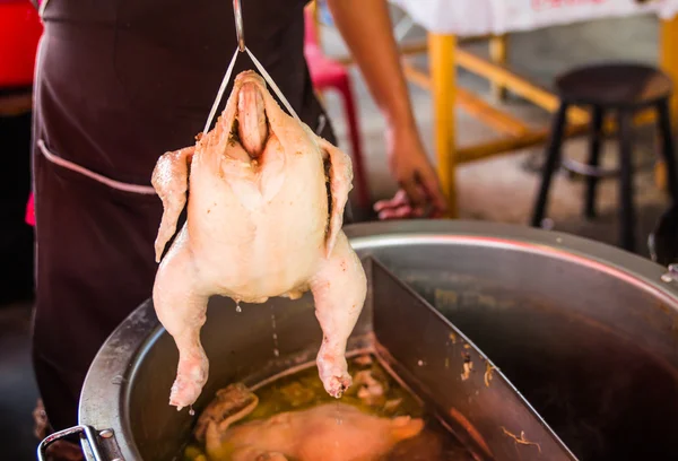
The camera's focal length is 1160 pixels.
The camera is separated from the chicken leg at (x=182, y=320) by 1475mm.
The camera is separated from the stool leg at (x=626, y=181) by 2703mm.
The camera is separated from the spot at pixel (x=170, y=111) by 1739mm.
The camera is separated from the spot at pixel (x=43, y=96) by 1798mm.
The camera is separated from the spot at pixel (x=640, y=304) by 1648mm.
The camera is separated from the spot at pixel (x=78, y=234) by 1804mm.
